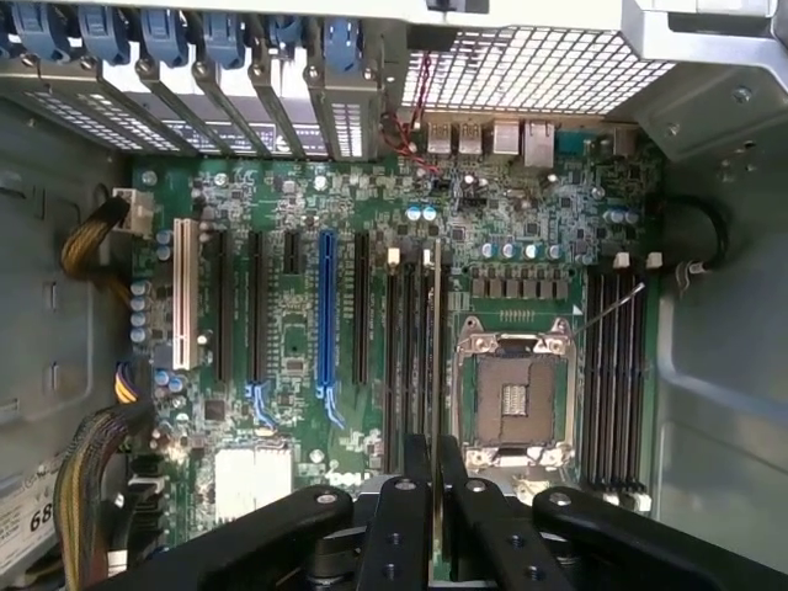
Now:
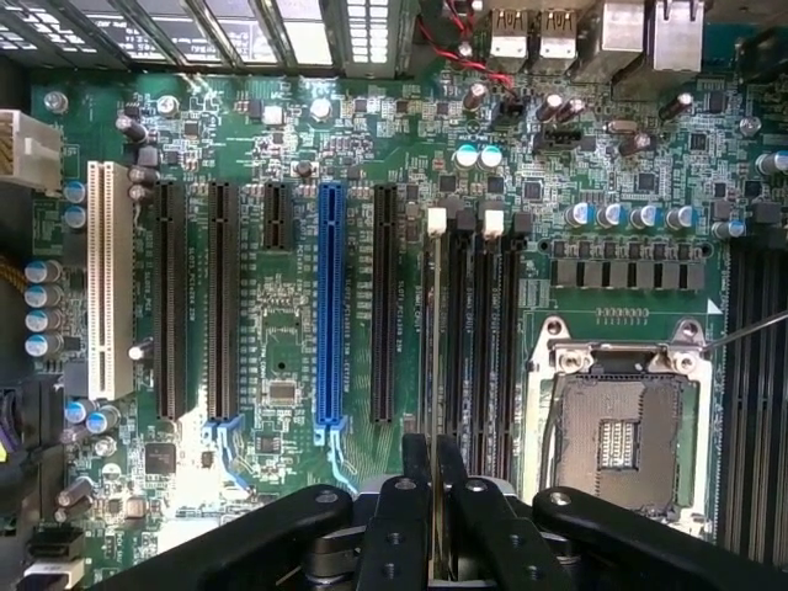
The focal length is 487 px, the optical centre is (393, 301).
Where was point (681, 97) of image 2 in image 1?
[549, 177]
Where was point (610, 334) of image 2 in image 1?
[509, 327]
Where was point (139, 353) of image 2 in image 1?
[204, 340]
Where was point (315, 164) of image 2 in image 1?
[316, 217]
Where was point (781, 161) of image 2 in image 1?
[615, 217]
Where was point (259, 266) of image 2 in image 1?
[280, 284]
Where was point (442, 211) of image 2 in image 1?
[397, 250]
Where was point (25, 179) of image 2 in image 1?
[136, 231]
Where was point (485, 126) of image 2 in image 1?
[427, 193]
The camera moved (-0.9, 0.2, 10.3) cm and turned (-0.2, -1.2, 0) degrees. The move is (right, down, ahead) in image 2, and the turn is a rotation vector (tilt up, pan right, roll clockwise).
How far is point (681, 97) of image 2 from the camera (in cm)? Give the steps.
Match in image 1: (549, 177)
Lens distortion: small
Corrected for the turn = (549, 177) rotated by (0.2, 1.2, 0) degrees = (560, 174)
Disparity in x = 560 - 681 = -121 px
Pixels from centre = 560 - 393 = 167 px
Depth = (focal length · move right - pixels from centre · move ahead) / disparity = (487 · (-0.9) - 167 · 10.3) / (-121) = (-438.3 - 1720.1) / (-121) = -2158.4 / (-121) = 17.8 cm
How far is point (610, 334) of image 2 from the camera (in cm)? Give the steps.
Match in image 1: (509, 327)
Lens distortion: small
Corrected for the turn = (509, 327) rotated by (0.2, 1.2, 0) degrees = (520, 325)
Disparity in x = 520 - 610 = -90 px
Pixels from centre = 520 - 393 = 127 px
Depth = (focal length · move right - pixels from centre · move ahead) / disparity = (487 · (-0.9) - 127 · 10.3) / (-90) = (-438.3 - 1308.1) / (-90) = -1746.4 / (-90) = 19.4 cm
